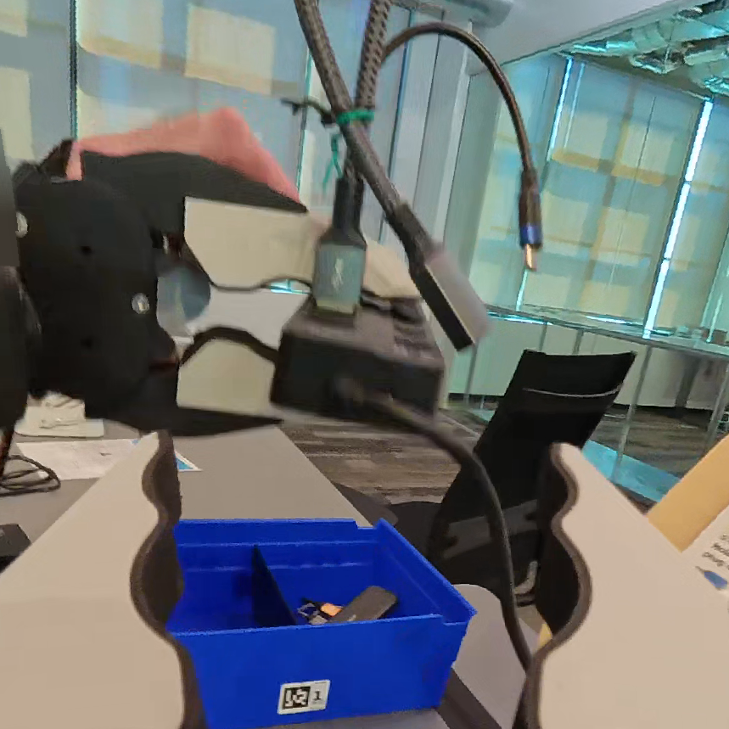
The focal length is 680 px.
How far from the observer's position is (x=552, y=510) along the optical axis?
12.2 centimetres

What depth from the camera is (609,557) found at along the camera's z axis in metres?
0.094

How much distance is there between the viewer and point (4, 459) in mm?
1190

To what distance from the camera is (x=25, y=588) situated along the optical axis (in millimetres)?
86

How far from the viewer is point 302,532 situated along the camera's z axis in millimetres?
696
